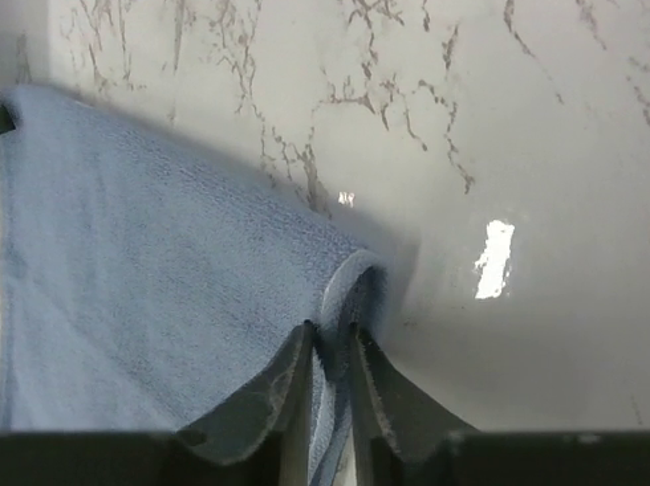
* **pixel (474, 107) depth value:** 13 centimetres
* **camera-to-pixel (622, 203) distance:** 11 centimetres
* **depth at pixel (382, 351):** 12 centimetres
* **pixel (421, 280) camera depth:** 14 centimetres
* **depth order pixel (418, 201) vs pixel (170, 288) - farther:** Pixel (170, 288)
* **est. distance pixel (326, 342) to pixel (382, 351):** 3 centimetres
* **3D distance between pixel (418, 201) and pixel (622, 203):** 5 centimetres
